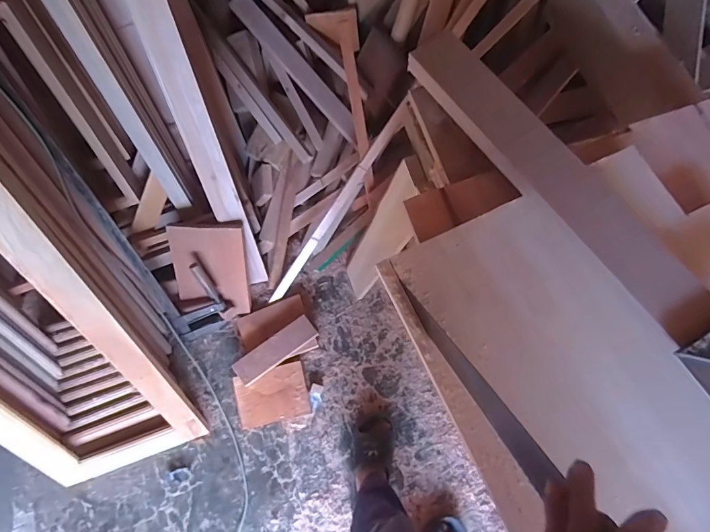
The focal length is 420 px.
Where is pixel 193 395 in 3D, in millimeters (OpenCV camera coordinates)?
(-475, 385, 1215)

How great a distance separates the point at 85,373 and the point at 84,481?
0.290 meters

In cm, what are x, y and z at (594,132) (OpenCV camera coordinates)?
(48.0, -26.6, 84.0)

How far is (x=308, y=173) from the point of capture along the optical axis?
4.264 ft

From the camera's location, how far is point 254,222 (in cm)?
127.1

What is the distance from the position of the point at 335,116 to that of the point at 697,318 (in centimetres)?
105.5

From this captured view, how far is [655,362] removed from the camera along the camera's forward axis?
480mm

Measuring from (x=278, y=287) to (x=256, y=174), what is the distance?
1.207 feet

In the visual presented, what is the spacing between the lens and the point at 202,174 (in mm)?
1051

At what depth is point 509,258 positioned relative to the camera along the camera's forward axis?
55.0 centimetres

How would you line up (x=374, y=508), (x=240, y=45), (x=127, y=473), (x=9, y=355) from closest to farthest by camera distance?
(x=374, y=508)
(x=9, y=355)
(x=127, y=473)
(x=240, y=45)

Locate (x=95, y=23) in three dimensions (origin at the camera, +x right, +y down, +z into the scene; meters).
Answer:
(-0.579, -0.540, 0.962)

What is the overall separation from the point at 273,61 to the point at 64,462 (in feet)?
4.108

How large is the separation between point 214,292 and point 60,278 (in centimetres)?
44.8

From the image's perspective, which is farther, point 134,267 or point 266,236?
point 266,236

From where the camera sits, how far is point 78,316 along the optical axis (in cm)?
86.1

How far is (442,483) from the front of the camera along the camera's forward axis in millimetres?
1119

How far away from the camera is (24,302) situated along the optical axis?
4.087 ft

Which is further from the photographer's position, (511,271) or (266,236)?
(266,236)

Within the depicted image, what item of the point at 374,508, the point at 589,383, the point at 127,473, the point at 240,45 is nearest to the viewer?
the point at 589,383

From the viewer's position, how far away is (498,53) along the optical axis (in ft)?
3.609

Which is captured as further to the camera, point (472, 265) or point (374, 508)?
point (374, 508)

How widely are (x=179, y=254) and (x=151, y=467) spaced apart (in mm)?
602
